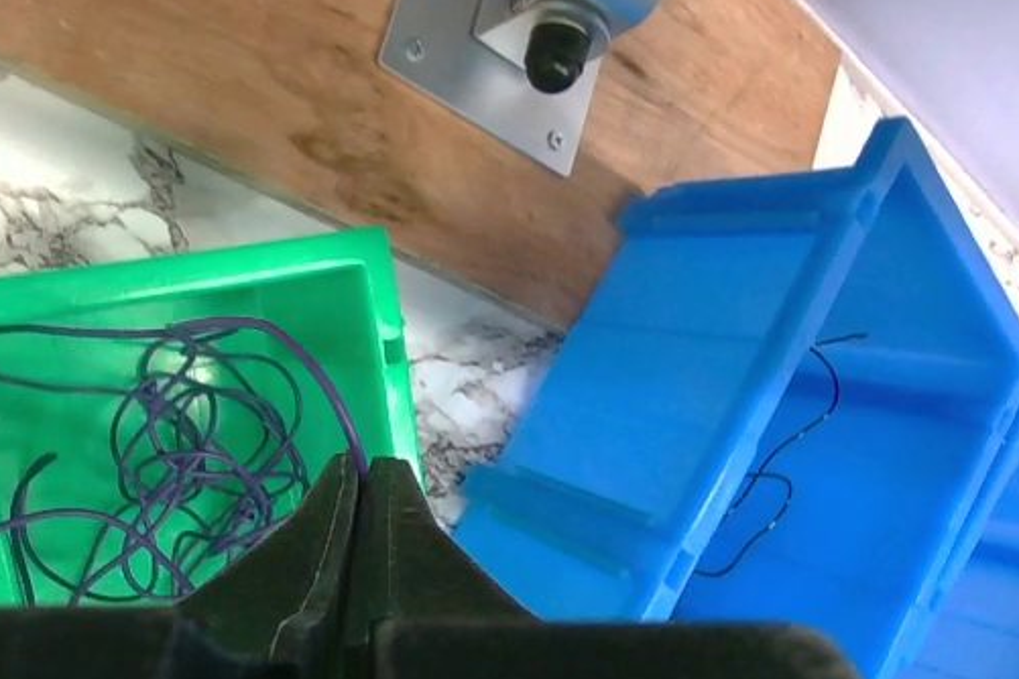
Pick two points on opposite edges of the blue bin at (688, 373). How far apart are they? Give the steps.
Real size ≈ 17.4 cm
Opposite edges: (587, 310), (981, 479)
Size in pixels = √((981 − 587)² + (479 − 310)²) = 429 px
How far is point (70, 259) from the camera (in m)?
0.251
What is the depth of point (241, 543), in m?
0.276
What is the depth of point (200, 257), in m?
0.193
